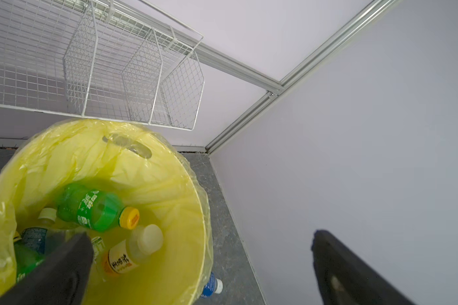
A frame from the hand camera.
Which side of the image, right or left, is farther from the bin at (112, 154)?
Right

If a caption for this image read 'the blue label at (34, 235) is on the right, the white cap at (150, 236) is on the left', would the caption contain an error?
Yes

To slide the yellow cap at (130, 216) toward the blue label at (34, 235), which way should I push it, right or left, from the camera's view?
Left

